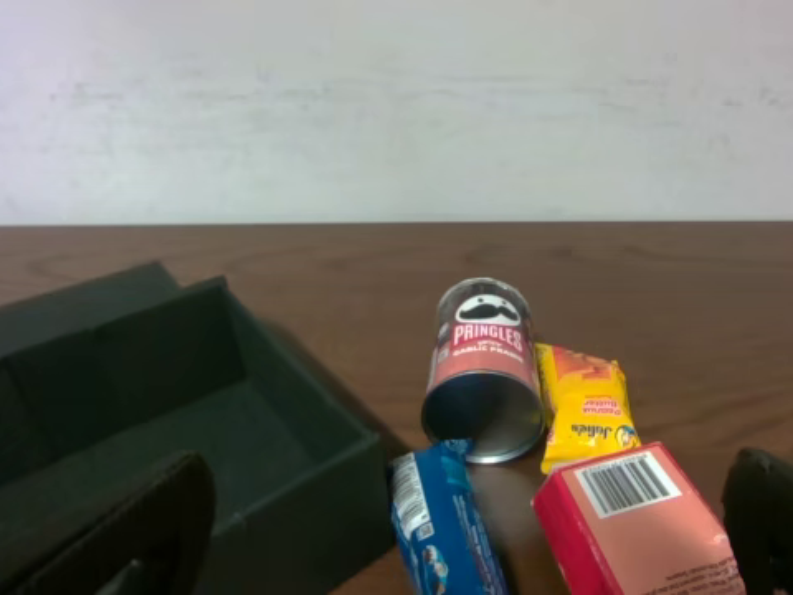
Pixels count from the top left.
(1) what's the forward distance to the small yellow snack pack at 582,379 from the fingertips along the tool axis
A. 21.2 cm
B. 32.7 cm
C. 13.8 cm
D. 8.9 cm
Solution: A. 21.2 cm
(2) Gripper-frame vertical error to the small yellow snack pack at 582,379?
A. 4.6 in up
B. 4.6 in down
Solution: B. 4.6 in down
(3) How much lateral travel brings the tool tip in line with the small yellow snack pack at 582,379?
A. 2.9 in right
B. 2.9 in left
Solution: A. 2.9 in right
